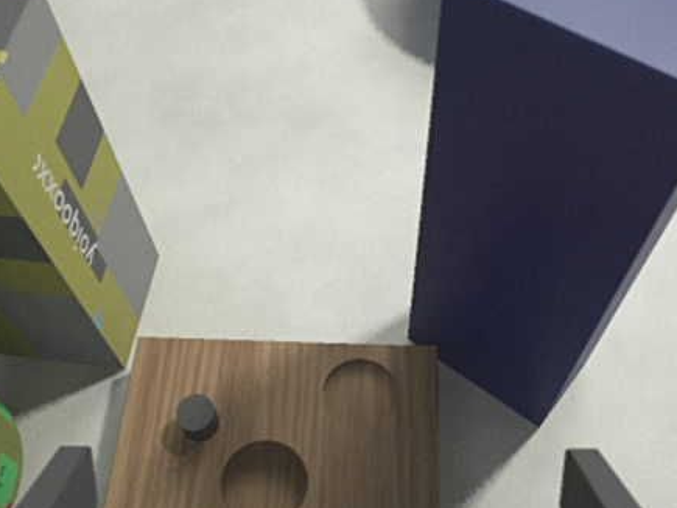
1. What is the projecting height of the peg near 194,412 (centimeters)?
1 cm
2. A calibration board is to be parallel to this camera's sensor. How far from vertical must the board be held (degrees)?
57°
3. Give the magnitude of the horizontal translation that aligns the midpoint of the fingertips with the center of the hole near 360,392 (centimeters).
5 cm
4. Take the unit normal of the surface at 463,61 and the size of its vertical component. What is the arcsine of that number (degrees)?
0°
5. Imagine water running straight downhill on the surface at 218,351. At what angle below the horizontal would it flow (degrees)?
0°
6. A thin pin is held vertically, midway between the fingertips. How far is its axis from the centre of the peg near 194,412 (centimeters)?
6 cm
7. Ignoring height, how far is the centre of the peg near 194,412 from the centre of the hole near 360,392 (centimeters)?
5 cm
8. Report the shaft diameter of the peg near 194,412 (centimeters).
1 cm
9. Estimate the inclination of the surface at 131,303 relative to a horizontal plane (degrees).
90°
